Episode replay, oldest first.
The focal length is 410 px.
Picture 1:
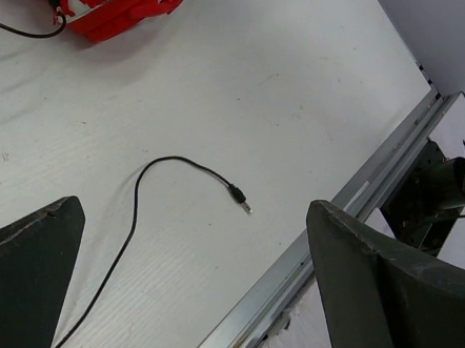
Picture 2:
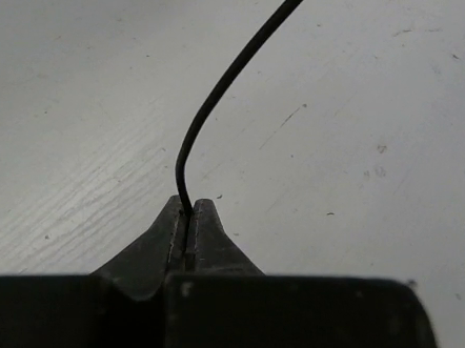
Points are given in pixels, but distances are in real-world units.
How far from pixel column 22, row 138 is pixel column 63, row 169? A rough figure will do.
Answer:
3 centimetres.
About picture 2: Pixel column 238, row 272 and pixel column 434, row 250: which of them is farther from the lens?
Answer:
Pixel column 434, row 250.
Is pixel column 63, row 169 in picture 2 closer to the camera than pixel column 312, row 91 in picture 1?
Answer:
Yes.
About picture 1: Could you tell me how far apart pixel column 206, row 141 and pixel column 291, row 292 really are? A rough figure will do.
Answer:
17 centimetres.
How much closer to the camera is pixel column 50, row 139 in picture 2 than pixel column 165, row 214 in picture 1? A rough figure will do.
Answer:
14 centimetres.
